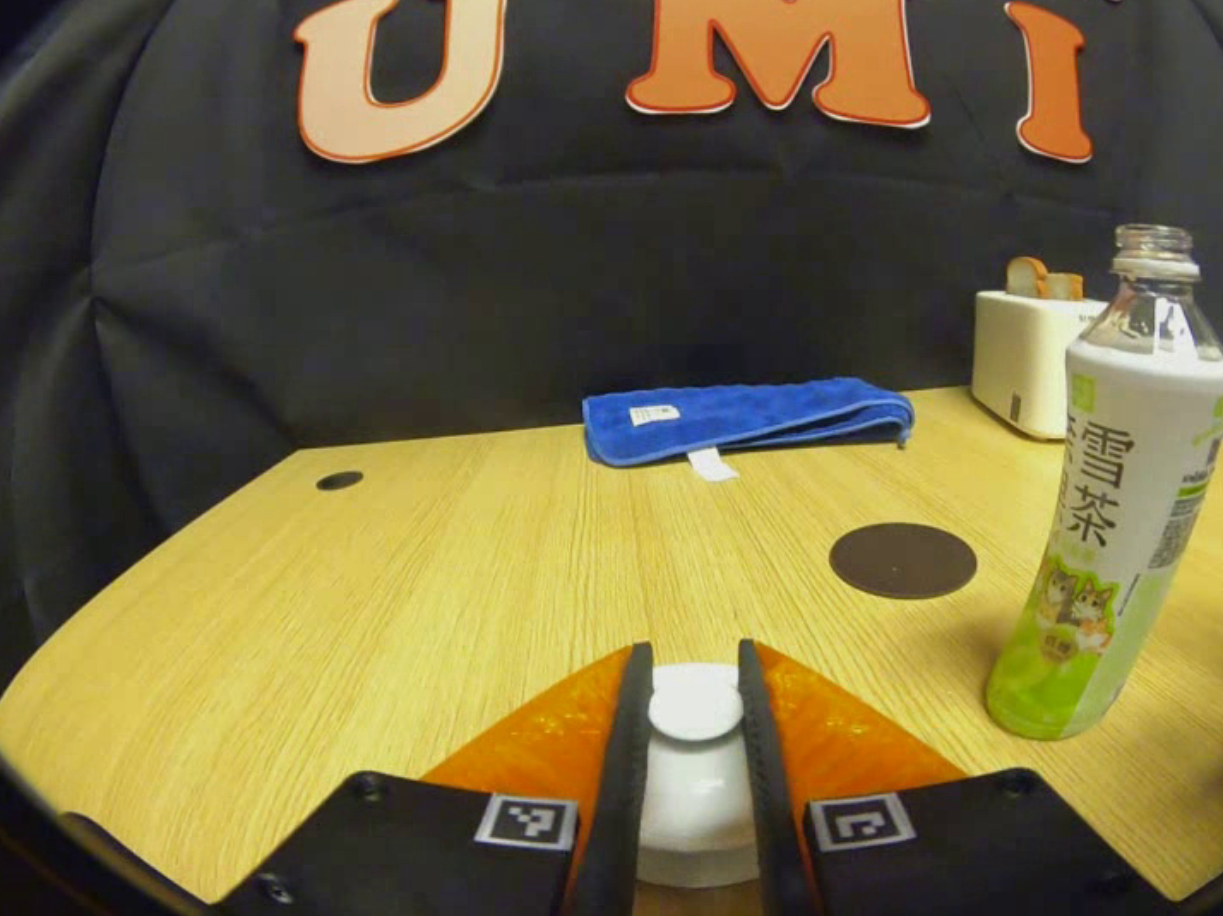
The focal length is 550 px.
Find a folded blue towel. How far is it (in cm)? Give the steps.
Location: (744, 418)
Endpoints: (587, 431), (909, 404)
Span in pixels = sqrt((909 - 587)^2 + (431 - 404)^2) = 323 px
Real span ≈ 35.2 cm
Distance from the camera = focal length * real span / span in pixels = 550 * 35.2 / 323 = 59.9 cm
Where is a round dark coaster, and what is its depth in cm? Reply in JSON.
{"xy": [903, 560], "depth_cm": 32.9}
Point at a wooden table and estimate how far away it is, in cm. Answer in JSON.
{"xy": [411, 603], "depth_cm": 30.9}
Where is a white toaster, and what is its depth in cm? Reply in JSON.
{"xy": [1025, 355], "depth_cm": 49.1}
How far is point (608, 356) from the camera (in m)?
0.653
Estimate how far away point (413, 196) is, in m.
0.540
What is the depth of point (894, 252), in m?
0.617
